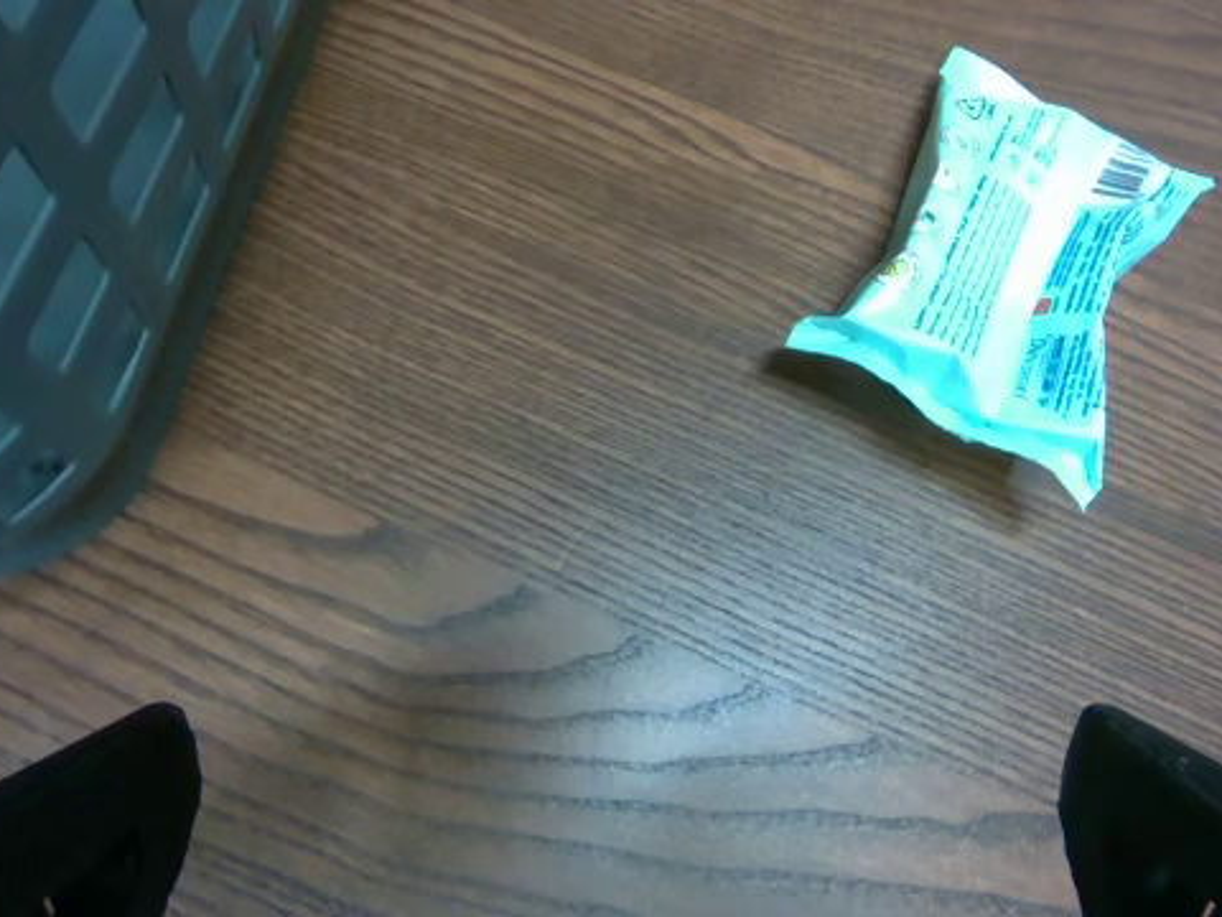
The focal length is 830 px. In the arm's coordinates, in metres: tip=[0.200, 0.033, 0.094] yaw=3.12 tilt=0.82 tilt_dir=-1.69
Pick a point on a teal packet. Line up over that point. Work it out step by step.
Teal packet: pixel (1039, 205)
Going straight down, the gripper lands at: (562, 760)
Error right in the picture ~ 0.126 m
Error up in the picture ~ 0.146 m
Picture right, in the arm's axes = (cos(yaw), sin(yaw)) = (cos(3.12), sin(3.12)) = (-1.000, 0.022)
Picture up, in the arm's axes = (-sin(yaw), cos(yaw)) = (-0.022, -1.000)
Move = error right * picture right + error up * picture up = 0.126 * (-1.000, 0.022) + 0.146 * (-0.022, -1.000) = (-0.129, -0.143) m
New position = tip + move = (0.200, 0.033) + (-0.129, -0.143) = (0.071, -0.110) m
Length of the move = sqrt((-0.129)**2 + (-0.143)**2) = 0.193 m
Lined up already (within 0.02 m)? 0.193 >= 0.02, so no
